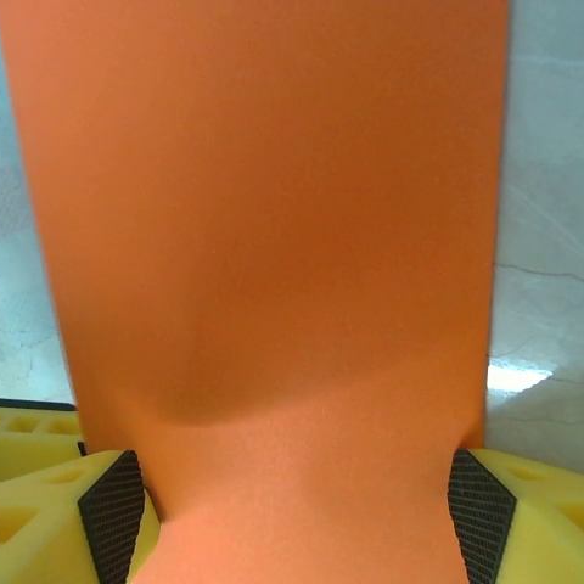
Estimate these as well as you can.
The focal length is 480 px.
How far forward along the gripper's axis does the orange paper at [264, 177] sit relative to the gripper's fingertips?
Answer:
0.7 in
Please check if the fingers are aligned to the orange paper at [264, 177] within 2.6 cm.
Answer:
no
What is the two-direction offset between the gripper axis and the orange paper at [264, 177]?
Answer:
0.2 in left and 2.1 in up
